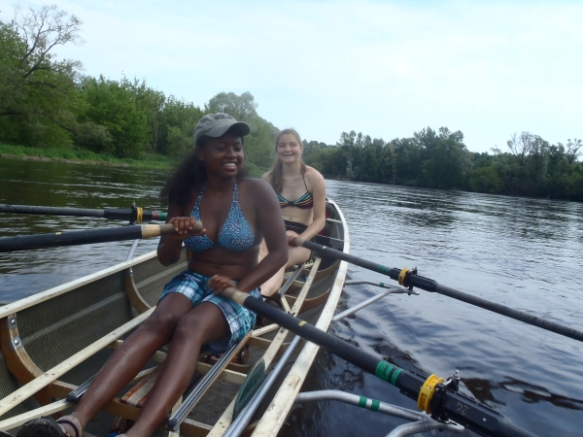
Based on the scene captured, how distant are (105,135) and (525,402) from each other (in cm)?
4048

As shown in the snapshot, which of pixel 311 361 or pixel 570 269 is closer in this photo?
pixel 311 361

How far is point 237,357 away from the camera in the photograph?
3.33m

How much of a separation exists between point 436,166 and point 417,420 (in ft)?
225

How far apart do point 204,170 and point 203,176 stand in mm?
40

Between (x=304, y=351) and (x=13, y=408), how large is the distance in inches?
64.0

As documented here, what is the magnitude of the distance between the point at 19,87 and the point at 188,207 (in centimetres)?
3623

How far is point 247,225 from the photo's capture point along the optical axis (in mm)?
2818

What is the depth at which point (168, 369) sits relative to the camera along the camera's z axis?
6.94 ft

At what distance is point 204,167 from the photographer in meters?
2.98

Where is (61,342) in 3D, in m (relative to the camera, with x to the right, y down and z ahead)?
(-1.63, 0.88, 3.12)

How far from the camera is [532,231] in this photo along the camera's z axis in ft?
53.8

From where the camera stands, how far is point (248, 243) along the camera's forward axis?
2818 mm

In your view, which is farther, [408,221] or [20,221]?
[408,221]

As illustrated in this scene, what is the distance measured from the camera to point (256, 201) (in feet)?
9.46

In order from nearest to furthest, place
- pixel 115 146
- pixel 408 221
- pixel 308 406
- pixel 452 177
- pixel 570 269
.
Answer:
pixel 308 406 → pixel 570 269 → pixel 408 221 → pixel 115 146 → pixel 452 177

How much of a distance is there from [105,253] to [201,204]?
5424 mm

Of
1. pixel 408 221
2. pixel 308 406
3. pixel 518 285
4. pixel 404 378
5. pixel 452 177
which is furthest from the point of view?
pixel 452 177

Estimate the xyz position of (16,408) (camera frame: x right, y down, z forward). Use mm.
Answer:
(-1513, 1043, 2410)

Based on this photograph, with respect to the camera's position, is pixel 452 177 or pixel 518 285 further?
pixel 452 177

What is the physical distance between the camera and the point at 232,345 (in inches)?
111

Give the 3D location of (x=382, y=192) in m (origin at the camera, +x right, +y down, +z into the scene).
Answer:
(7.63, -2.16, 36.84)

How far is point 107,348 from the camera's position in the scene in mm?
3162
